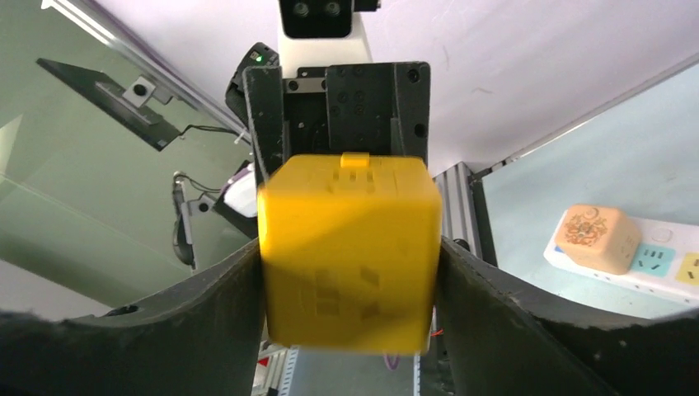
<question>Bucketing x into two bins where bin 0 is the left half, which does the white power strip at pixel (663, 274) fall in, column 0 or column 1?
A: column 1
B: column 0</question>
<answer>A</answer>
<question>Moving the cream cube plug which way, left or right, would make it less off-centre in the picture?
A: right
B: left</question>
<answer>B</answer>
